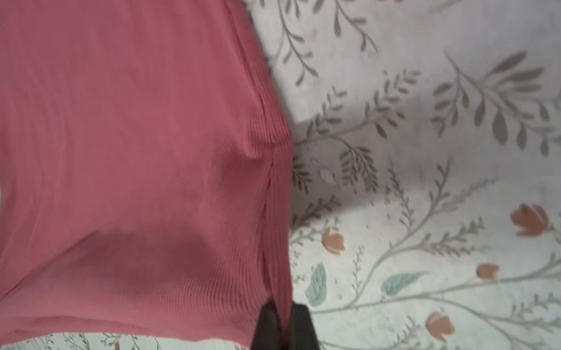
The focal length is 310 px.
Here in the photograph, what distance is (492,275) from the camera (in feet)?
0.41

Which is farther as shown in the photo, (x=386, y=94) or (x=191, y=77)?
(x=191, y=77)

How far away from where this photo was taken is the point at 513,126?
11.1 cm

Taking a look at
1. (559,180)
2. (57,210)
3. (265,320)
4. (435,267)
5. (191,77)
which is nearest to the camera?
(265,320)

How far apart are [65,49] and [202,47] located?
0.444ft

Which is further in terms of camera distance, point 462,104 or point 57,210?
point 57,210

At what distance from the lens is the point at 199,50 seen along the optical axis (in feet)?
0.56

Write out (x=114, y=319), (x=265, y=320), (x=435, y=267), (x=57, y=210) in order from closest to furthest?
(x=265, y=320)
(x=435, y=267)
(x=114, y=319)
(x=57, y=210)

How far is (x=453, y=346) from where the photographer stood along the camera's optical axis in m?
0.14

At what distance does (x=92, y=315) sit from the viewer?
0.24 metres

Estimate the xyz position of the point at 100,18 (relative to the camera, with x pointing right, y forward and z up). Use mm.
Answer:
(-122, 200, 100)

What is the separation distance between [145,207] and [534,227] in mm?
212

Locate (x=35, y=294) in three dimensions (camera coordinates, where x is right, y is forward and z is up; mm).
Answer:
(-205, 267, -92)

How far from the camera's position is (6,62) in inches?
11.13

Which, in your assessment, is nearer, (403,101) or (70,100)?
(403,101)

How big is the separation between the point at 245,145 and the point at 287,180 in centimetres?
3.1

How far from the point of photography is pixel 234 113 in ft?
0.54

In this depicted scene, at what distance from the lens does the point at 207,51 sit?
0.17 meters

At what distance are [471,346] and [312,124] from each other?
0.373ft

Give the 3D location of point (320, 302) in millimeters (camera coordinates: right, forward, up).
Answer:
(21, 166, -63)

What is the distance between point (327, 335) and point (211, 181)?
101 mm

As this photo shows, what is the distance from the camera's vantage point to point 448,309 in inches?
5.30

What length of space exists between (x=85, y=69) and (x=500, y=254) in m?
0.27
